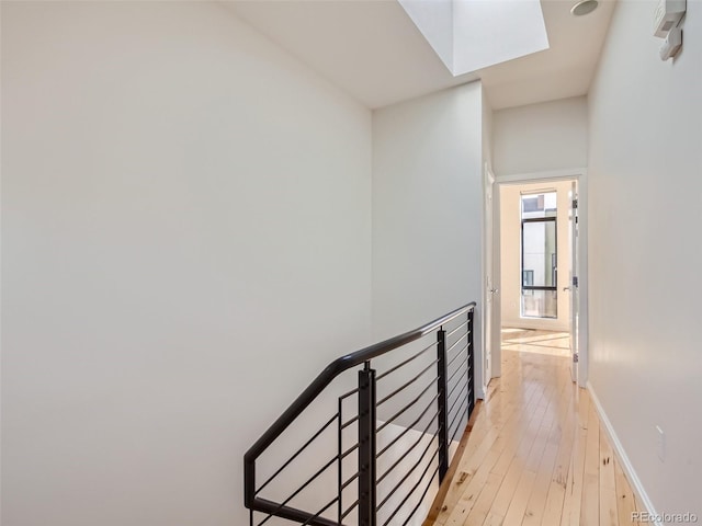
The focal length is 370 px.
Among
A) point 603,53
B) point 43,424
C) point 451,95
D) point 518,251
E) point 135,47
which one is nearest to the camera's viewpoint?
point 43,424

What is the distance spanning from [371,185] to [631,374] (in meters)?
2.72

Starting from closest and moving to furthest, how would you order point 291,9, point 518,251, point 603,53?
1. point 291,9
2. point 603,53
3. point 518,251

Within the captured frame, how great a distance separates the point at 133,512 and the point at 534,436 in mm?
2537

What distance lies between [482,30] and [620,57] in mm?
1196

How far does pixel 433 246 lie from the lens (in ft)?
11.5

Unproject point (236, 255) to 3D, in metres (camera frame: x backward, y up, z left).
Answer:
(-2.43, 0.05, 0.76)

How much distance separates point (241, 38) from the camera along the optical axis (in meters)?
2.47

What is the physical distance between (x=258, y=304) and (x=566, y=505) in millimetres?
2129

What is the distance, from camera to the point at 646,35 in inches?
70.6

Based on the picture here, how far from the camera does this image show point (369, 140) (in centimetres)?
390

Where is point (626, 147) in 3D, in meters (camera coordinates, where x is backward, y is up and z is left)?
(-2.19, 0.69, -1.65)

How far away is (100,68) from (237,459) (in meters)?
2.37

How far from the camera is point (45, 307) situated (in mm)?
1582

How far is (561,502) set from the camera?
6.27ft

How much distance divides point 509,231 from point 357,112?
173 inches

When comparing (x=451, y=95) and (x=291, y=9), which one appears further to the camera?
(x=451, y=95)

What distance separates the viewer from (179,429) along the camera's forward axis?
2086mm

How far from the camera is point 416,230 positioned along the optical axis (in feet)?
11.9

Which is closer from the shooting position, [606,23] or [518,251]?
[606,23]

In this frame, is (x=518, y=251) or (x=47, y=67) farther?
(x=518, y=251)

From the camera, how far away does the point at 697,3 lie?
1.25 m

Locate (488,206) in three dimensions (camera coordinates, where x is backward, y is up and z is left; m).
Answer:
(-3.74, 0.58, -1.41)
